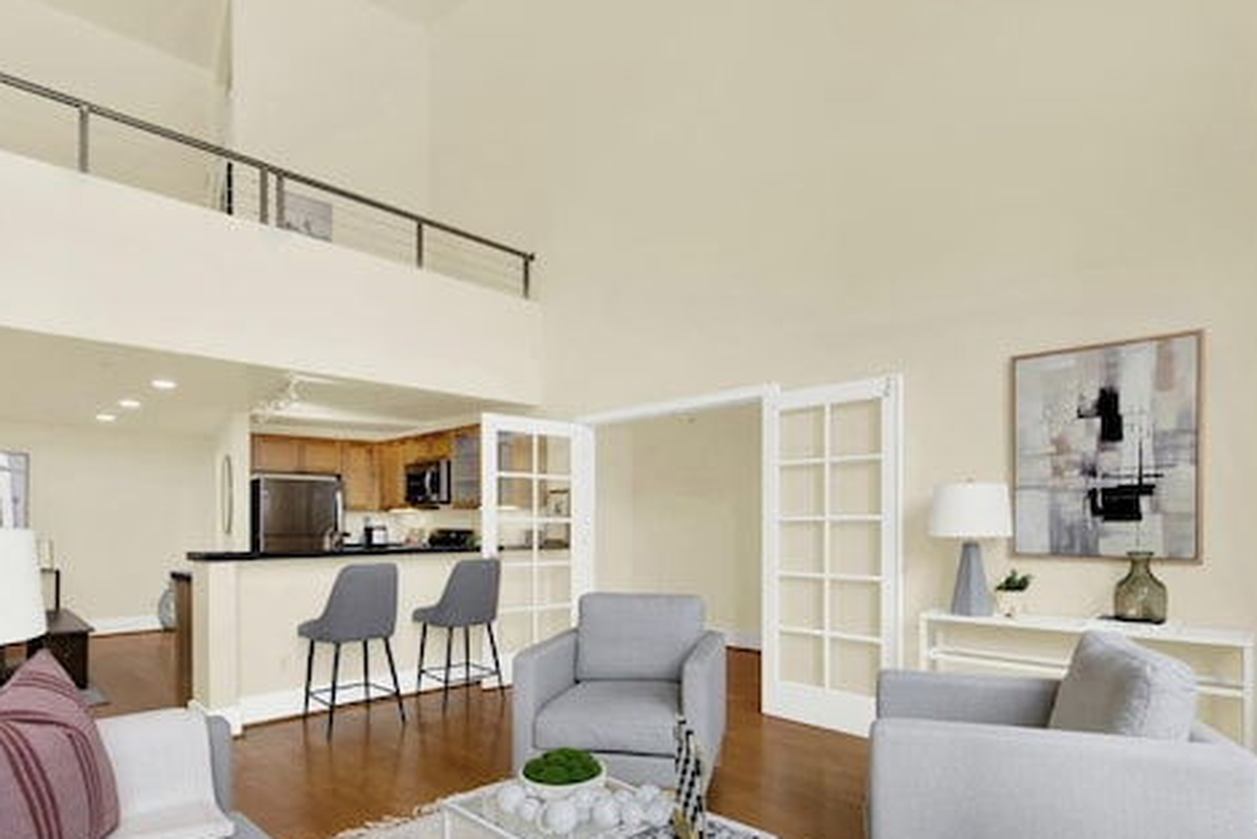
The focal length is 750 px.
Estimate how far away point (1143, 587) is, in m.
3.113
